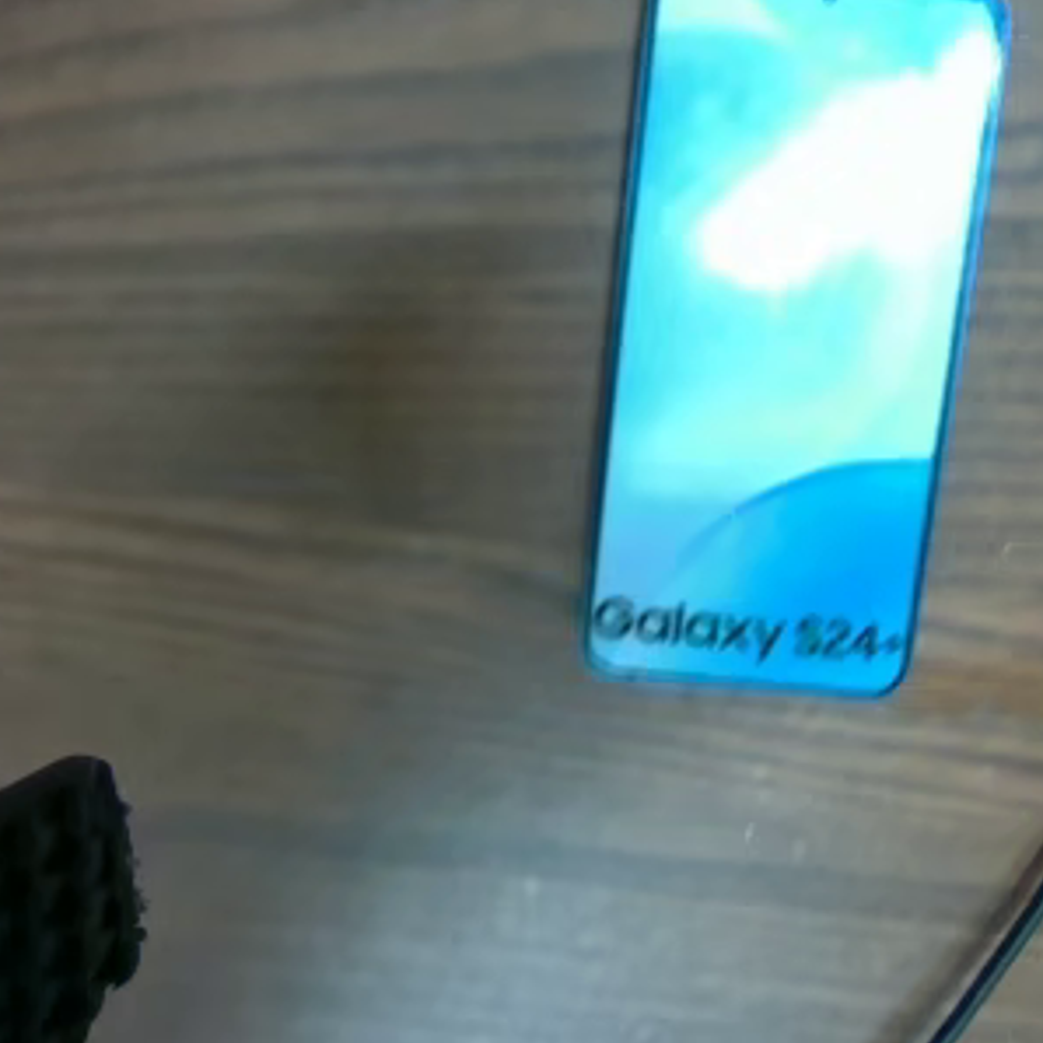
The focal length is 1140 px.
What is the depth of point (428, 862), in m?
0.270
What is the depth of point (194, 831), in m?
0.265
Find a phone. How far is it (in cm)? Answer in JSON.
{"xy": [789, 323], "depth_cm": 24.6}
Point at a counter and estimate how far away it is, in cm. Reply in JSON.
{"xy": [85, 208], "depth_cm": 24.1}
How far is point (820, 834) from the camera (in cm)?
27.5
